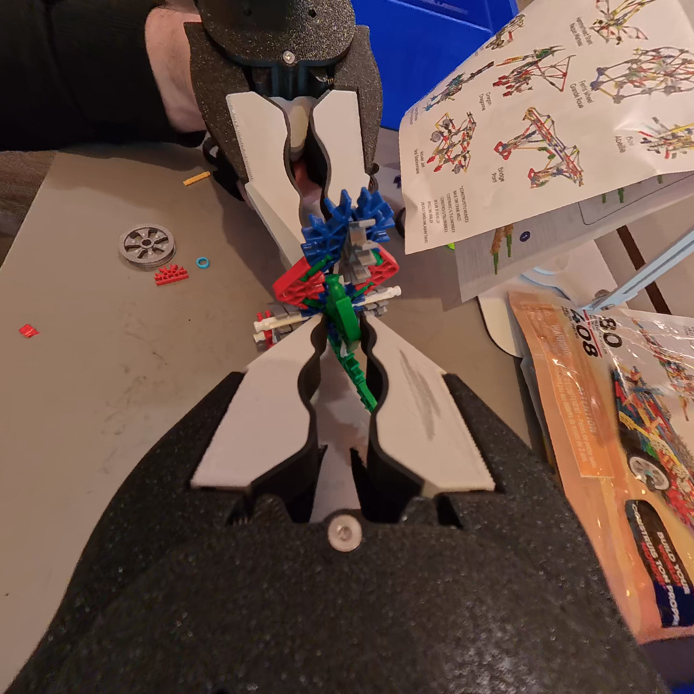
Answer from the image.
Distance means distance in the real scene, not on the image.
Prompt: dist point x=31, y=131 to point x=617, y=575?
Response: roughly 0.526 metres

Prompt: dist point x=633, y=642 to point x=178, y=438?
Response: roughly 0.092 metres

Prompt: dist point x=221, y=481 to point x=299, y=170?
Response: roughly 0.192 metres

Prompt: How much further from the camera does point x=288, y=20 appear to be than point x=178, y=438?
Response: roughly 0.064 metres

